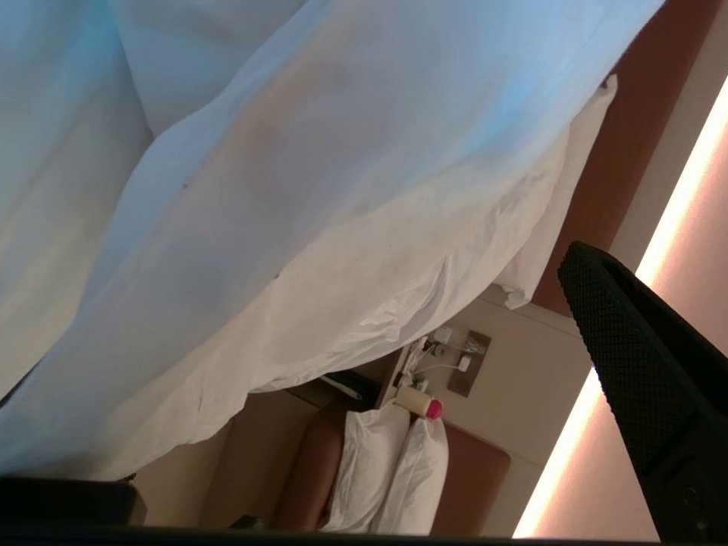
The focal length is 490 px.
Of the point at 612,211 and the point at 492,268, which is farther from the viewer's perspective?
the point at 612,211

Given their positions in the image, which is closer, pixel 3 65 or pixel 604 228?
pixel 3 65

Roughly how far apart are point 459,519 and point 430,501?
1.005 feet

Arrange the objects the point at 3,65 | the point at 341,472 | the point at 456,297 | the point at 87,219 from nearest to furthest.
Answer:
the point at 3,65 → the point at 87,219 → the point at 456,297 → the point at 341,472

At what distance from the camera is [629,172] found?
1.555m

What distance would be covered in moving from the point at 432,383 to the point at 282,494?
63.2cm

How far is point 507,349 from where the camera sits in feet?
5.516

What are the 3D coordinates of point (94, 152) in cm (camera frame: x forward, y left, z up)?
(14.5, 8.2, 3.6)

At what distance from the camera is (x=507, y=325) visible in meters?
1.675

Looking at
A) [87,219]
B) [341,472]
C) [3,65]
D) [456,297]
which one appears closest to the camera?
[3,65]

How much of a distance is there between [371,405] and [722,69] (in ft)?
4.656

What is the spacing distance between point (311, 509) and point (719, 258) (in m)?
1.429

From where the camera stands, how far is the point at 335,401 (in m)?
1.572

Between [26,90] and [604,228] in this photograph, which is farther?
[604,228]

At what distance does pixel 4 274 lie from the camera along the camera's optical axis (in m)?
0.142

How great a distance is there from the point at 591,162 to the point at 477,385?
80.7 centimetres

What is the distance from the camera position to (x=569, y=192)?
1.545 m

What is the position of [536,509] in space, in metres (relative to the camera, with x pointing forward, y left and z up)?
(1.686, -0.583, -0.802)

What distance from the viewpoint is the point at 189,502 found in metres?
1.592

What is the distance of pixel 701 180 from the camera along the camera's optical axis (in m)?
1.513

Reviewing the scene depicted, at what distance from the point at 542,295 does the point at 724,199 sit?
0.567m

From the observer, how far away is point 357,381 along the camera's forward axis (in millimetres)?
1609

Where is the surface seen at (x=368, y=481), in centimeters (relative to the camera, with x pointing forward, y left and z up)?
(147.2, -1.2, -62.8)
